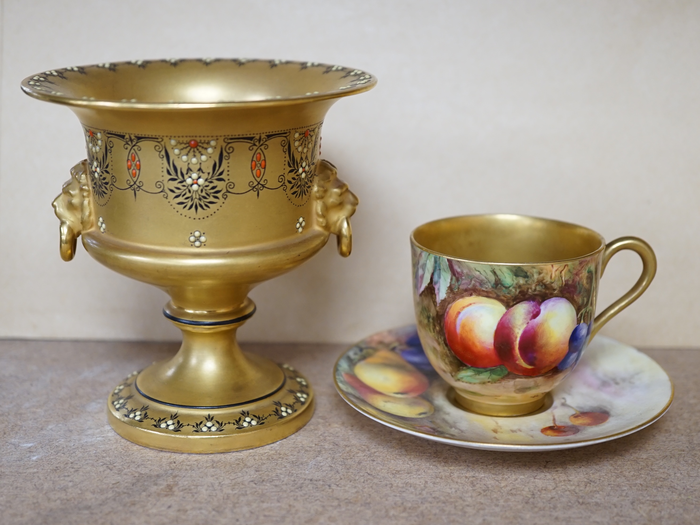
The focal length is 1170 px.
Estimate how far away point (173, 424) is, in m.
0.38
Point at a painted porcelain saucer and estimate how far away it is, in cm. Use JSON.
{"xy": [555, 426], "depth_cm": 37.3}
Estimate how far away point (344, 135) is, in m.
0.45
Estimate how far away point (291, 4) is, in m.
0.44
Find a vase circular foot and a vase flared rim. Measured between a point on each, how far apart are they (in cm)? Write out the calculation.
Vase circular foot: pixel (211, 420), depth ≈ 38.0 cm
Vase flared rim: pixel (194, 83), depth ≈ 41.2 cm
Offset in the image plane ≈ 11.5 cm
Depth offset = 41.2 − 38.0 = 3.2 cm
Distance = √(offset in the image plane² + depth offset²) = √(11.5² + 3.2²) = 11.9 cm
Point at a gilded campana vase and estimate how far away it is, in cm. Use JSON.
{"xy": [203, 224], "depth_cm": 35.8}
